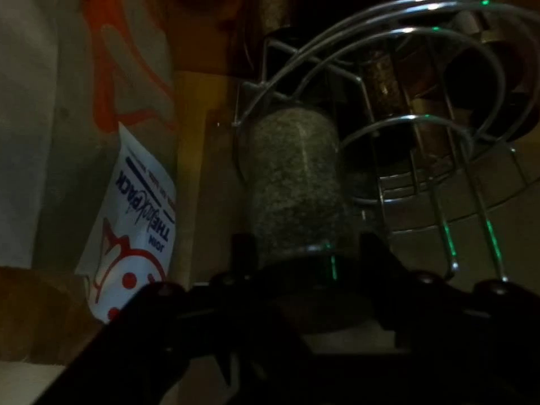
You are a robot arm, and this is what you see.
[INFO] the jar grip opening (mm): 38
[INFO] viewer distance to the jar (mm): 162
